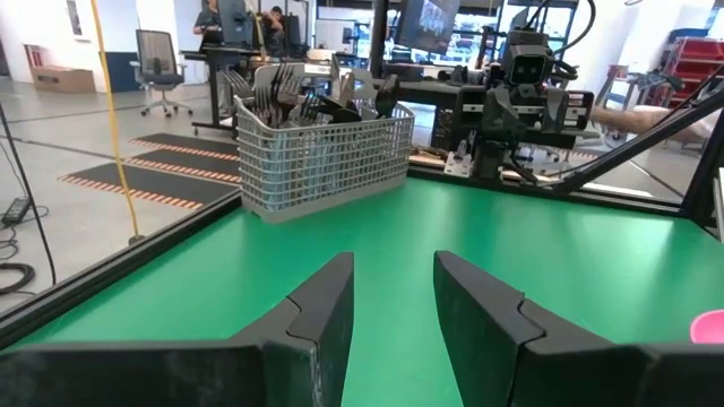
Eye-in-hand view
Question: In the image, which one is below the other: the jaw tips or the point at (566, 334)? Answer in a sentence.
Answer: The point at (566, 334) appears below the jaw tips in the image.

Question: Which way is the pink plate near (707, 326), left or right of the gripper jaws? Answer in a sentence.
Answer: In this image, the pink plate near (707, 326) sits on the gripper's right.

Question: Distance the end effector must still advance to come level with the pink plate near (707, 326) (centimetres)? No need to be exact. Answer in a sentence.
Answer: Only counting the approach direction, the pink plate near (707, 326) is forward of the fingertip plane by 18 centimetres.

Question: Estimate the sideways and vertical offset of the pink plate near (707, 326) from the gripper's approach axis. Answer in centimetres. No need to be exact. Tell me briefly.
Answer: You'd move 30 centimetres to the right and 16 centimetres down.

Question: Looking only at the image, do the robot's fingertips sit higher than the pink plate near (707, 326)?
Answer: Yes.

